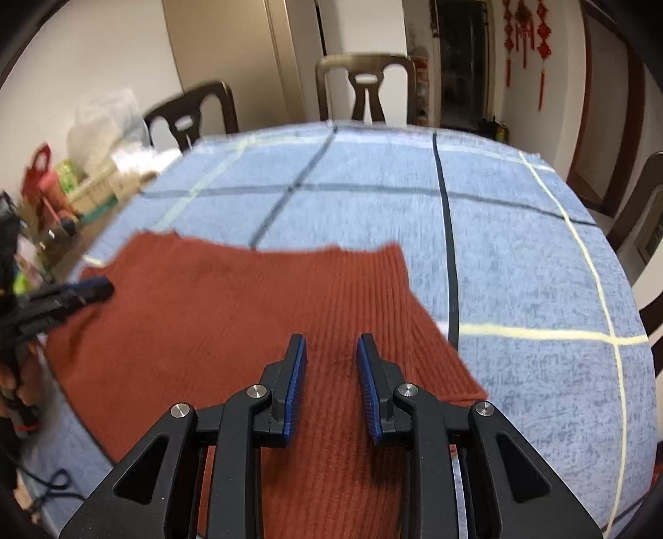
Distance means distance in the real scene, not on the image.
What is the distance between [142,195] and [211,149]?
16.8 cm

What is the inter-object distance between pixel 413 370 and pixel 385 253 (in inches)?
3.19

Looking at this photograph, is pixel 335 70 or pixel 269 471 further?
pixel 335 70

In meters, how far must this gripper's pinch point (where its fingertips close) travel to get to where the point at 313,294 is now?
0.041

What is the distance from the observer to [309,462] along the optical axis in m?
0.091

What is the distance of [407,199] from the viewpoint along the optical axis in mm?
235

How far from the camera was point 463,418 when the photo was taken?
6.5 centimetres

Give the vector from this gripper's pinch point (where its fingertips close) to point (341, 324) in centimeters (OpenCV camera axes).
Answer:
(0.6, -1.2, 1.0)

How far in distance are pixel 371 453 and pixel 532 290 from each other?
15.8cm

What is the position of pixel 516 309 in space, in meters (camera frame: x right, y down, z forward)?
(0.127, 0.021, 0.138)

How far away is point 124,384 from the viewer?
0.393 ft

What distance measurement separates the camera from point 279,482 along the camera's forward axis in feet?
0.278

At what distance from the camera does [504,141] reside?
2.085m

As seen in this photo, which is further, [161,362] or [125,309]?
[125,309]

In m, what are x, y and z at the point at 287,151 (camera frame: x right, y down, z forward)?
(-0.064, -0.194, 0.354)

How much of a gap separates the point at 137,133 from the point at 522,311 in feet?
3.302

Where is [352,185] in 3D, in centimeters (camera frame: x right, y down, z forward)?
(2.5, -9.9, 26.1)

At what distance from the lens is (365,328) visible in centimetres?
13.4

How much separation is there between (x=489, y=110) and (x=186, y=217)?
360.1 centimetres

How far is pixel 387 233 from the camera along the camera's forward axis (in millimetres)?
204

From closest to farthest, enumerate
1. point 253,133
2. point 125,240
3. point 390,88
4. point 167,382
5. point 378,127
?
point 167,382 < point 125,240 < point 378,127 < point 253,133 < point 390,88

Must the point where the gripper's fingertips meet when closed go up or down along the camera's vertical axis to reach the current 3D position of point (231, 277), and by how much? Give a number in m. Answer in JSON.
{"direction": "up", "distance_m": 0.038}

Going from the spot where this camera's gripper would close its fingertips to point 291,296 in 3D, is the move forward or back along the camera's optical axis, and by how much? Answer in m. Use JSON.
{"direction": "forward", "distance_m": 0.031}

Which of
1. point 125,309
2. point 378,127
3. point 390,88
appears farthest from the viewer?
point 390,88

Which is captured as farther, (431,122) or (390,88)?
(431,122)

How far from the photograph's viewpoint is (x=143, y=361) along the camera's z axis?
133 mm

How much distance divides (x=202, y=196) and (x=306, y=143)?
18.1 cm
